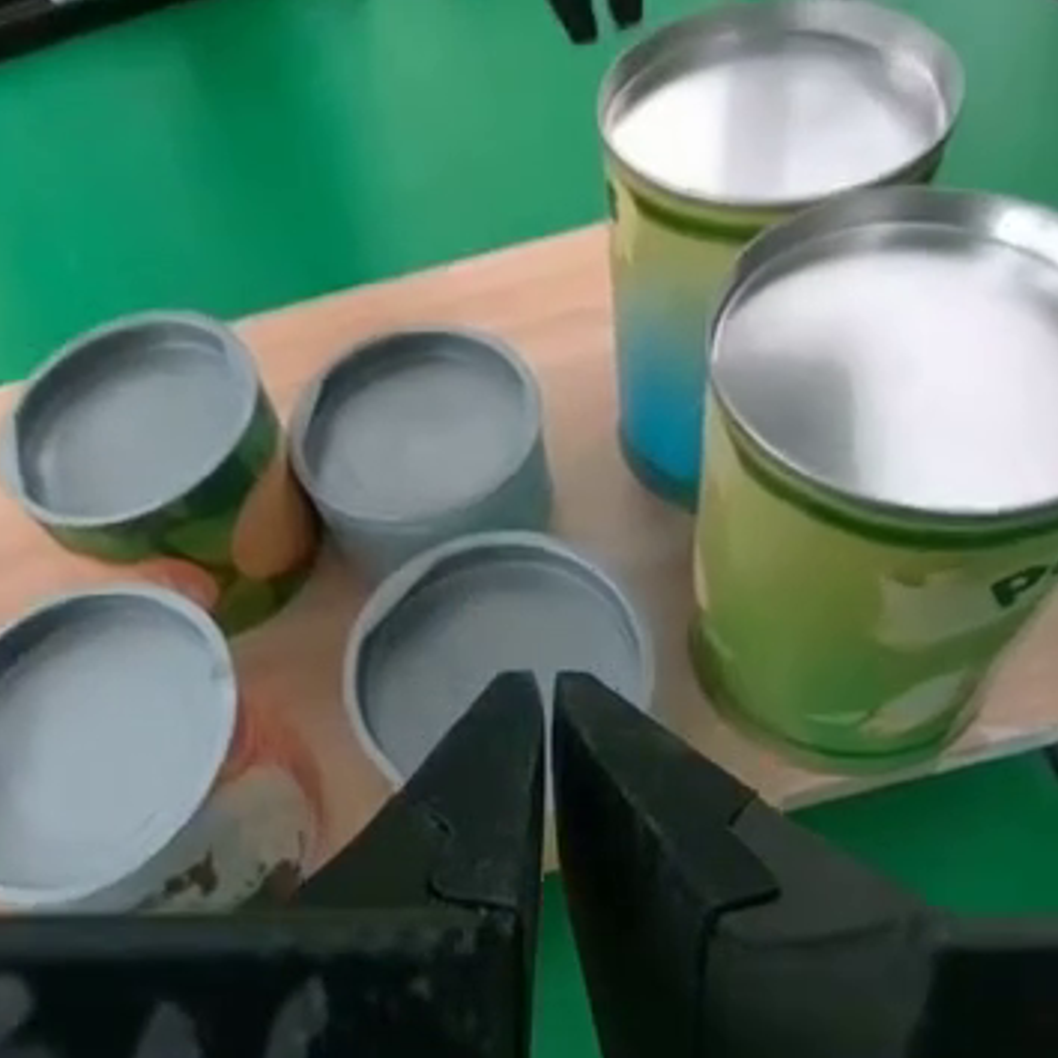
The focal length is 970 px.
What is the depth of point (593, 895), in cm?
8.3
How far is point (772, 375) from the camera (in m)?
0.152
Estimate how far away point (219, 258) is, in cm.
41.5
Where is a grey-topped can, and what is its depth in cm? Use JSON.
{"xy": [419, 449], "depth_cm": 24.5}
